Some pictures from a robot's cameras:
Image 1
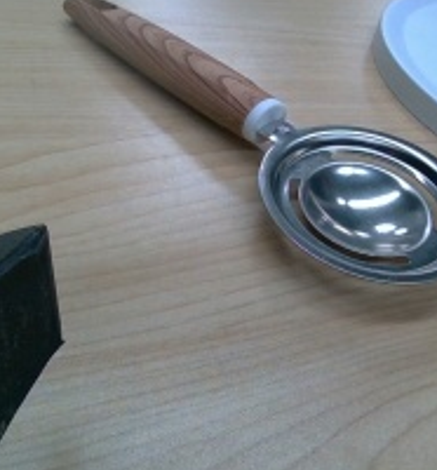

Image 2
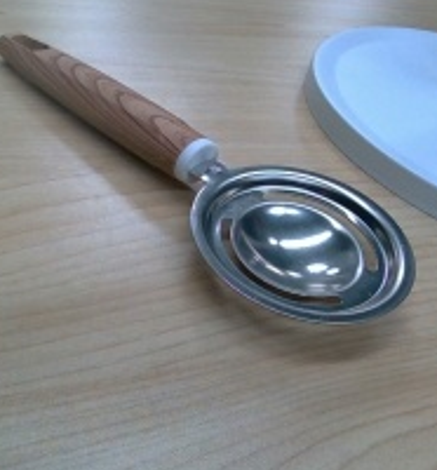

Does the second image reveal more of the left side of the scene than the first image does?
no
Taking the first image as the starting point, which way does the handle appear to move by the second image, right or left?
left
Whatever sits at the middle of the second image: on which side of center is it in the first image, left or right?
right
